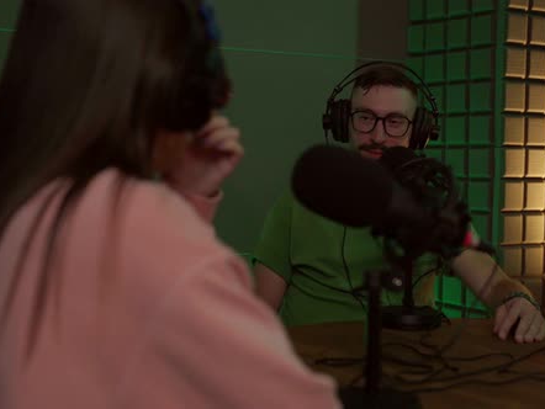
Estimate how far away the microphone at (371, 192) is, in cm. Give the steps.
Edges: (293, 167), (473, 237)
Actual size parallel to the image plane ≈ 23.9 cm
Size in the image = √((473 − 293)² + (237 − 167)²) = 193 px
Focal length ≈ 710 px
Depth = focal length × actual size ÷ size in the image = 710 × 23.9 ÷ 193 = 87.9 cm
